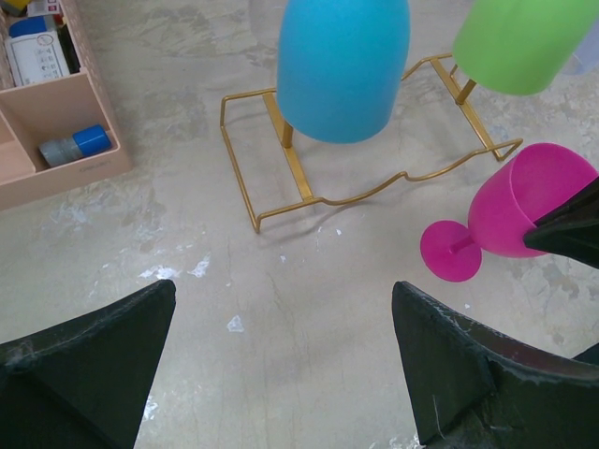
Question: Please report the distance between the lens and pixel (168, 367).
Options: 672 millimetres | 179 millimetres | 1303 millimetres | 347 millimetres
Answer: 347 millimetres

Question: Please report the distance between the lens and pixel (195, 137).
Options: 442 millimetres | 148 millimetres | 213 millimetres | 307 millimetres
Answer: 442 millimetres

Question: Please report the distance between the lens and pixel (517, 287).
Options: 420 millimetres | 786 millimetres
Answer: 420 millimetres

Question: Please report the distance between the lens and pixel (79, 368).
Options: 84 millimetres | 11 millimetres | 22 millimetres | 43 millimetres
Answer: 84 millimetres

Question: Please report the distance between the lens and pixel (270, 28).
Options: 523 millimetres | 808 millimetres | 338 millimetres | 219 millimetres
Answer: 523 millimetres

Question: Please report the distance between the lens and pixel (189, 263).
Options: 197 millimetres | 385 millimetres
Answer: 385 millimetres

